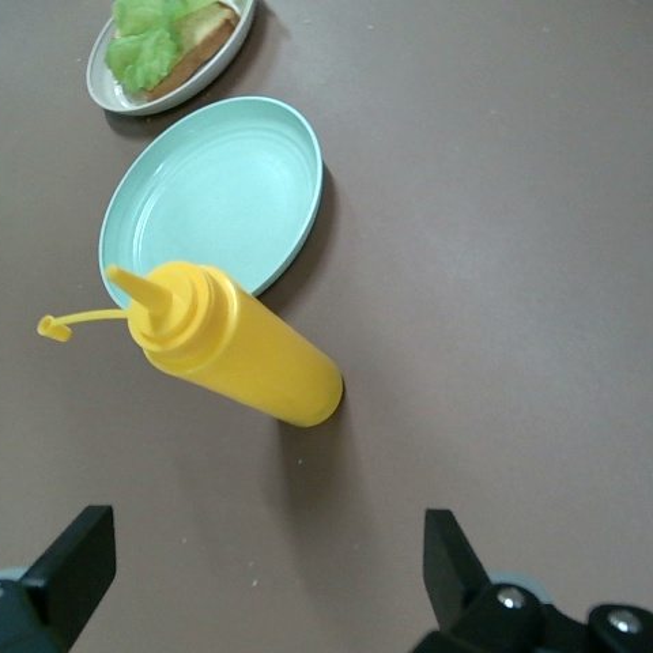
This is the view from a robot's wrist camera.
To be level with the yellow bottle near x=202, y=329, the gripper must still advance 1.3 inches.
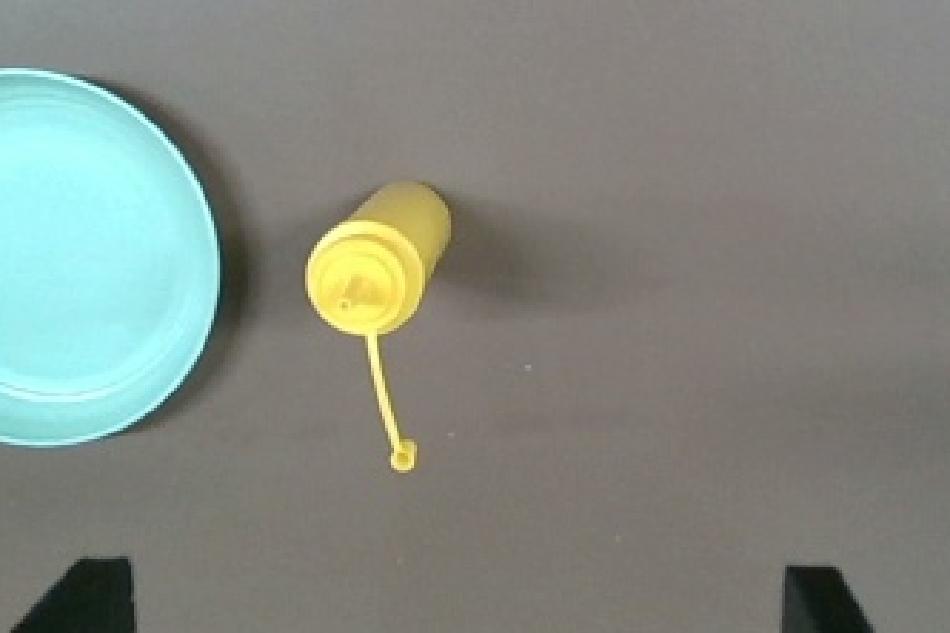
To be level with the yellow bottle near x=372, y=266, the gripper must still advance 10.7 inches.
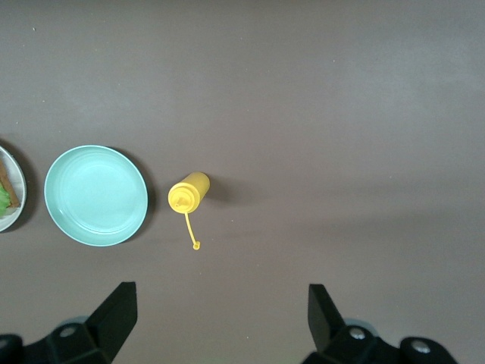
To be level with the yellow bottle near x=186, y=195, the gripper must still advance 10.4 inches.
